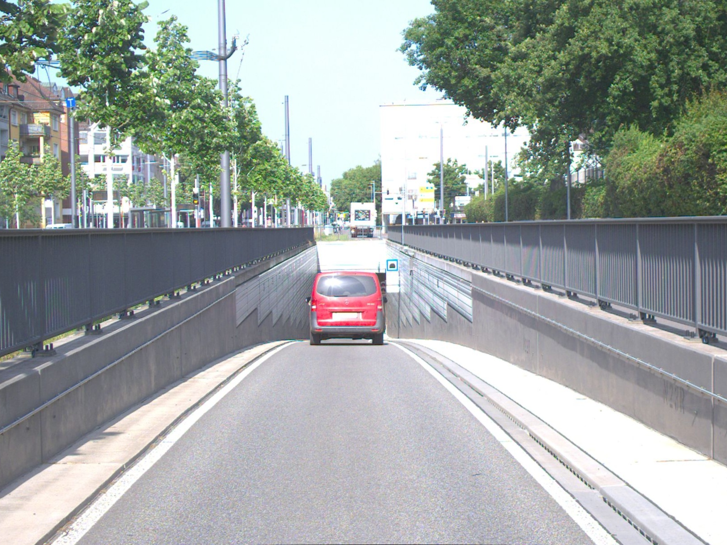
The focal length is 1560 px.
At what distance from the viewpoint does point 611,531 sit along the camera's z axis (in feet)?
28.2

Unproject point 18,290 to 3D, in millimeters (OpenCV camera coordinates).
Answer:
(-2511, 130, 11371)

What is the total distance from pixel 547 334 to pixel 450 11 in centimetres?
5190

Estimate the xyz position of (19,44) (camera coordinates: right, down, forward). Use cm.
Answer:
(-365, -241, 1653)

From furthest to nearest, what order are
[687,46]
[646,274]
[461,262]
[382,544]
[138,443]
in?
[687,46] > [461,262] > [646,274] > [138,443] > [382,544]

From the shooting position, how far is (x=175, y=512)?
30.8 ft

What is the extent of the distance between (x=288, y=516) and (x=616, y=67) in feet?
169

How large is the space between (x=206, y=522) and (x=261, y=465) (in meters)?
2.47

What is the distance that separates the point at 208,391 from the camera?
18075 millimetres

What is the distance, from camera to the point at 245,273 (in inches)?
1269

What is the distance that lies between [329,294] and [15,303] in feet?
89.5

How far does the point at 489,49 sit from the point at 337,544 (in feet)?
212

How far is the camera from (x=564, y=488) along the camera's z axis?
10299 millimetres

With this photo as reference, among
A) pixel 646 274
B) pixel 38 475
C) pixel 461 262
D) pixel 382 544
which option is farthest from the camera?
pixel 461 262

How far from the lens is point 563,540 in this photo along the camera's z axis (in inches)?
330

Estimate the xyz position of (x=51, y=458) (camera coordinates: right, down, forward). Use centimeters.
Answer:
(-225, 133, 1125)

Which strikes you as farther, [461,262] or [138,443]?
[461,262]

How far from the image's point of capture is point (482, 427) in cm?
1430

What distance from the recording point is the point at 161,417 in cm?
1472

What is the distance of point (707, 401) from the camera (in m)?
11.8

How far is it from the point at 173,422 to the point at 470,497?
5.00 meters

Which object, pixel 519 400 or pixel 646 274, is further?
pixel 519 400

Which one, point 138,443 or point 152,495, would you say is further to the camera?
point 138,443
